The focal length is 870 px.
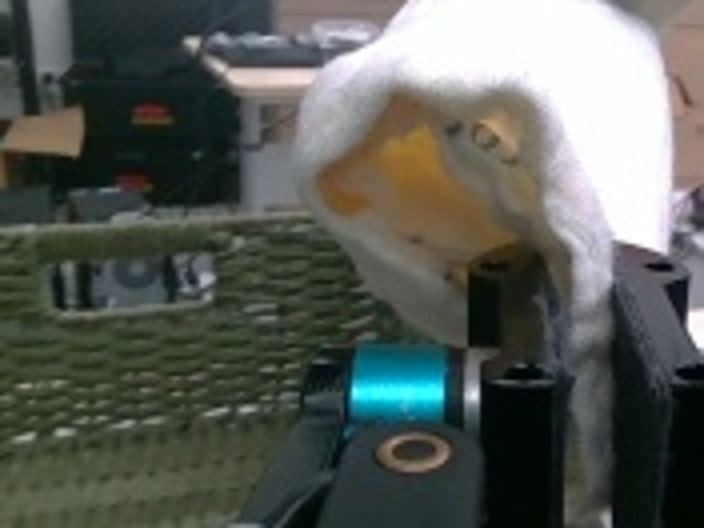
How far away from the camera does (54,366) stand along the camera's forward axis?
0.46 metres

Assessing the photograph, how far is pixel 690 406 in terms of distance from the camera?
0.08 m

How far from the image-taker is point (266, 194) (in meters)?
2.05

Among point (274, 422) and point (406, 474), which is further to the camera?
point (274, 422)

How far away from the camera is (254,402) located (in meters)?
0.49

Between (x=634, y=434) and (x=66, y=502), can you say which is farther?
(x=66, y=502)

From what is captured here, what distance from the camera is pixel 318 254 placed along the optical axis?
473 millimetres

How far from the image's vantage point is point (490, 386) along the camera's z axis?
0.08 m

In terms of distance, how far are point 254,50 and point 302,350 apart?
4.563ft

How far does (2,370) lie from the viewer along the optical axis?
18.05 inches

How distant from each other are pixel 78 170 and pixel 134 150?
0.594 ft

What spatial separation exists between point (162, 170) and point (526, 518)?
9.748 feet

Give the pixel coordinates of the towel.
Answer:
[518, 114]

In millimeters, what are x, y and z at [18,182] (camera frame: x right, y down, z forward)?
(-916, -228, 2596)

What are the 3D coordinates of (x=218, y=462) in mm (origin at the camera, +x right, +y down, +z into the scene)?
(-66, 101, 457)

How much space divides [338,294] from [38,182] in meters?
2.42

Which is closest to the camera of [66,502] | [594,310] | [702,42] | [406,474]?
[406,474]

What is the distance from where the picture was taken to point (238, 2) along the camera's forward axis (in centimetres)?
193.0
